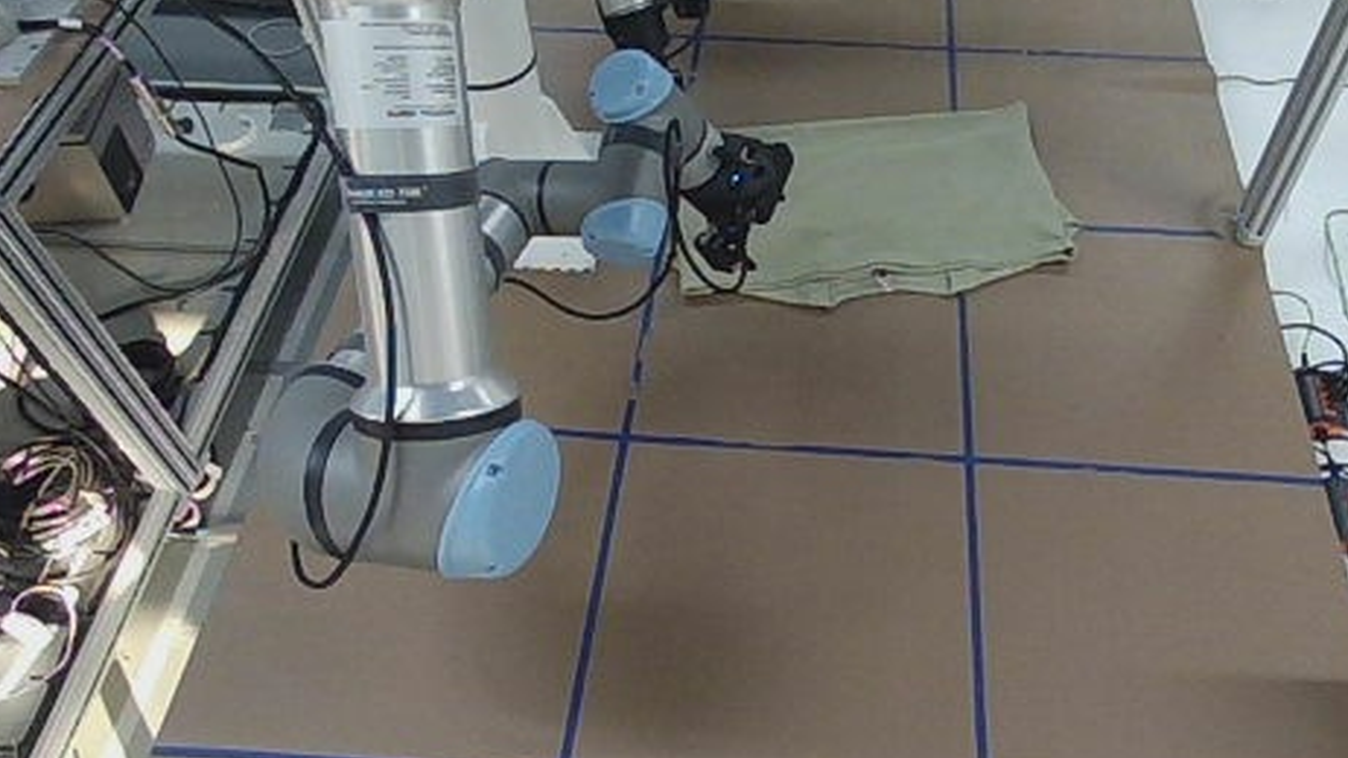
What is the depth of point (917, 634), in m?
1.112
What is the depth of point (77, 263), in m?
2.406
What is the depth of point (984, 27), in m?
1.727
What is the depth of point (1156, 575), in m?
1.151
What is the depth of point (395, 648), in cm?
109.6
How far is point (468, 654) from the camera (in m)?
1.091
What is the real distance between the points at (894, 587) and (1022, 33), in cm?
104.5
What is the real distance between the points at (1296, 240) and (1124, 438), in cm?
58.2
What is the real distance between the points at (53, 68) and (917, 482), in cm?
151.7
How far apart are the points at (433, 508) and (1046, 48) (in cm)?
137.2
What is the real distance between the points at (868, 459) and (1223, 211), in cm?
64.4
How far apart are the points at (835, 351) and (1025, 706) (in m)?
0.497
